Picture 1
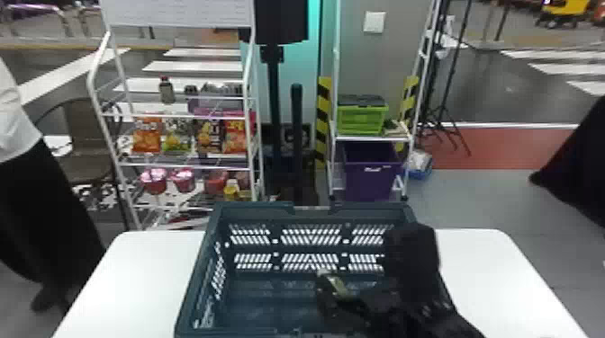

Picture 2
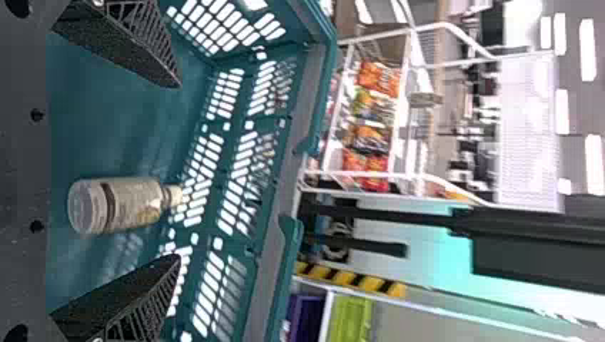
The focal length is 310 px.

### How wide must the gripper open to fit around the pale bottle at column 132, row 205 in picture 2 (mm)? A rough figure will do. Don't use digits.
Sixty-four millimetres

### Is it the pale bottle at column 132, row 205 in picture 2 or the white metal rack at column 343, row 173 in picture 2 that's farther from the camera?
The white metal rack

